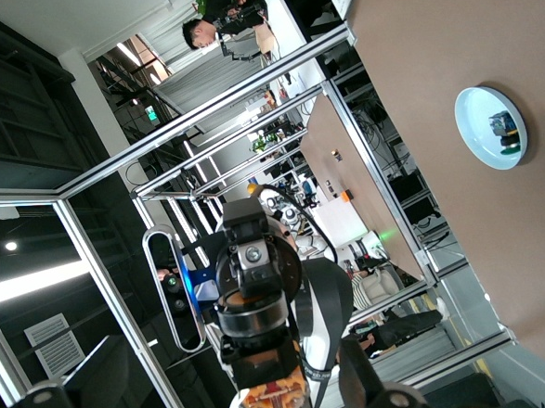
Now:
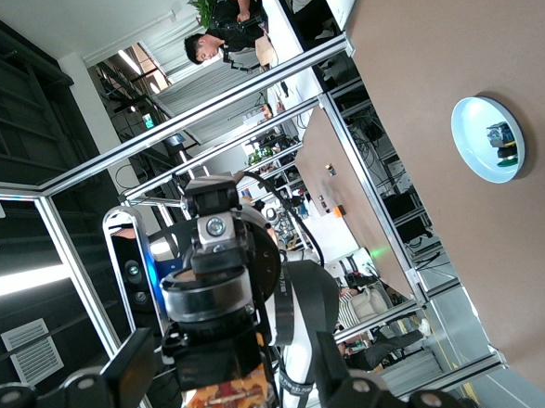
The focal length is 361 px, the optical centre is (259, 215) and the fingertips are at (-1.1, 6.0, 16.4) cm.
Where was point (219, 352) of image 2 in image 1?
[266, 359]
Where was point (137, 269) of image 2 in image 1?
[175, 280]
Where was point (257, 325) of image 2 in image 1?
[289, 328]
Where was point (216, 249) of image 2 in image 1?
[254, 273]
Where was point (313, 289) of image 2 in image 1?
[329, 285]
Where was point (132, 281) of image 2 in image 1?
[171, 291]
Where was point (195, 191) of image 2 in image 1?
[232, 222]
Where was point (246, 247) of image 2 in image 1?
[277, 266]
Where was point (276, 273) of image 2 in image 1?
[298, 279]
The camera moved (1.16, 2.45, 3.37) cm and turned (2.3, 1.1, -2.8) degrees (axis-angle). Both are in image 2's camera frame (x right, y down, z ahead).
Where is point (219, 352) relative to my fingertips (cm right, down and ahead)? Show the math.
In image 1: (266, 359)
Lens distortion: small
Without the rotation = (266, 359) rotated by (-2.3, -1.1, 2.8) degrees = (252, 376)
Shift in x = 252 - 219 = 33 px
Pixels from centre = 252 - 259 = -7 px
Depth = (focal length * move right - pixels from centre * move ahead) / shift = (361 * 1.16 - (-7) * 3.37) / 33 = (418.76 - (-23.59)) / 33 = 442.35 / 33 = 13.4 cm
Right of the camera = (x - centre x) * depth / focal length = (219 - 259) * 13.4 / 361 = -1.5 cm
Down from the camera = (y - centre y) * depth / focal length = (352 - 215) * 13.4 / 361 = 5.1 cm
Offset = (right, down, depth) - fingertips = (-1.5, 5.1, 13.4) - (-1.1, 6.0, 16.4) = (-0.4, -0.9, -3.0) cm
Between the fingers? maybe
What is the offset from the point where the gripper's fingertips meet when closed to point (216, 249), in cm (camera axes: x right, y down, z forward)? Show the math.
In image 1: (254, 273)
Lens distortion: small
Without the rotation = (254, 273) rotated by (-2.3, -1.1, 2.8) degrees = (244, 288)
Shift in y = 288 - 249 = 39 px
Pixels from centre = 288 - 215 = 73 px
Depth = (focal length * move down - pixels from centre * move ahead) / shift = (361 * 2.45 - 73 * 3.37) / 39 = (884.45 - 246.01) / 39 = 638.44 / 39 = 16.4 cm
Right of the camera = (x - centre x) * depth / focal length = (216 - 259) * 16.4 / 361 = -2.0 cm
Down from the camera = (y - centre y) * depth / focal length = (249 - 215) * 16.4 / 361 = 1.5 cm
Offset = (right, down, depth) - fingertips = (-2.0, 1.5, 16.4) - (-1.1, 6.0, 16.4) = (-0.9, -4.5, 0.0) cm
Between the fingers? no
